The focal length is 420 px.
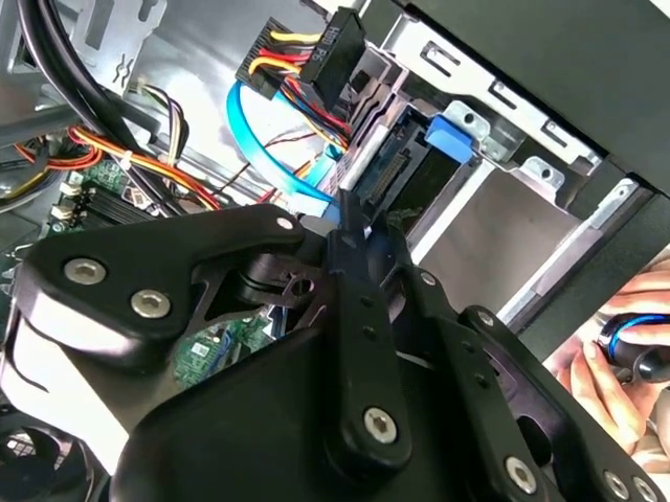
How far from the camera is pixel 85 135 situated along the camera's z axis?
0.654 feet

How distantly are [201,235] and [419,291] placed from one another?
0.059m

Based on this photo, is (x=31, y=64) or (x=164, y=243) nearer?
(x=164, y=243)

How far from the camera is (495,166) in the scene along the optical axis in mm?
150

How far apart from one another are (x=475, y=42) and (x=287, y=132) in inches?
7.68

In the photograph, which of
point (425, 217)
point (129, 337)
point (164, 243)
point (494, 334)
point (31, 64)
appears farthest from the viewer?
point (31, 64)

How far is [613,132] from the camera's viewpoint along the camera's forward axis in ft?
0.415

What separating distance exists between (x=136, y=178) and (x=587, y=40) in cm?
20.8

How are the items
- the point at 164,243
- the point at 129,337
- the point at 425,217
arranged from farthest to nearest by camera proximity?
the point at 425,217
the point at 164,243
the point at 129,337

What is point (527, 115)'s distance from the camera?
0.420 feet

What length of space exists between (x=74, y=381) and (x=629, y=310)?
15.38 inches

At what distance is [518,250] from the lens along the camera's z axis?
19.7 cm

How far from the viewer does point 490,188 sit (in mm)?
261

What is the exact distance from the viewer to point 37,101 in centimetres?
21.7

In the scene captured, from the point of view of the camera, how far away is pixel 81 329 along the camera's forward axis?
0.212ft

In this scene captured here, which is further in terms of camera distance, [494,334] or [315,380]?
[494,334]

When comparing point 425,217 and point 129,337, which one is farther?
point 425,217

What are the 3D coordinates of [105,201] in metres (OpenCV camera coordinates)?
(-0.163, -0.034, 0.294)

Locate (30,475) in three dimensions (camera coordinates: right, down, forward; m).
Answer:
(-0.218, 0.164, 0.296)

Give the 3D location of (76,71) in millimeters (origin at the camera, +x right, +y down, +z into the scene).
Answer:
(-108, -74, 172)

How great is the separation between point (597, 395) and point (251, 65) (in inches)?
15.58

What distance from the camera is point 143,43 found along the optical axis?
0.710 ft

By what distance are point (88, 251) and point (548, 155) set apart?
0.141 meters
